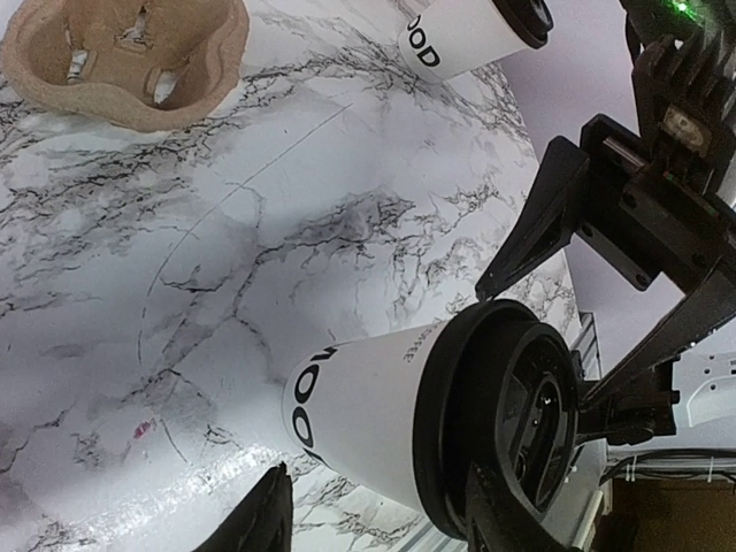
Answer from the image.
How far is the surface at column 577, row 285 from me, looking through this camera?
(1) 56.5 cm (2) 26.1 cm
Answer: (1)
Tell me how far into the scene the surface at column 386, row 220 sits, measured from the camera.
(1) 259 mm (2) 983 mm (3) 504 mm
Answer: (1)
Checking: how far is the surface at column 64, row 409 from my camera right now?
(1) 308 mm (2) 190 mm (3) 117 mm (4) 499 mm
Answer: (3)
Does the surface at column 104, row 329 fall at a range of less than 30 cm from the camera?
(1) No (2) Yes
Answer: (2)
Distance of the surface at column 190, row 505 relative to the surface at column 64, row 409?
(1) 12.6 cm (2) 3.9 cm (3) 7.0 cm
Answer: (3)
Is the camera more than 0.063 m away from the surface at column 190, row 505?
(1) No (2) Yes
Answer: (2)
